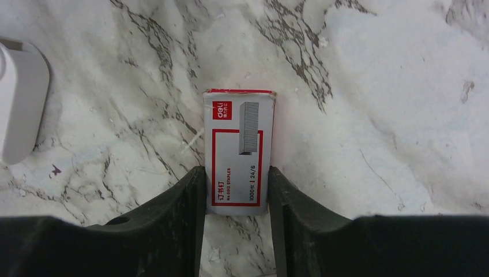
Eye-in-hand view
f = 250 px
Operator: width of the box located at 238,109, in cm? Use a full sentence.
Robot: For the box located at 238,109, the width is 3.5 centimetres.
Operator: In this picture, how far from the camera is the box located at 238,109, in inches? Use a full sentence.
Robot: The depth of the box located at 238,109 is 5.1 inches.
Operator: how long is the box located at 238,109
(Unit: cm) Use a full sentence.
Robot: Physically, the box located at 238,109 is about 7.0 centimetres in length.
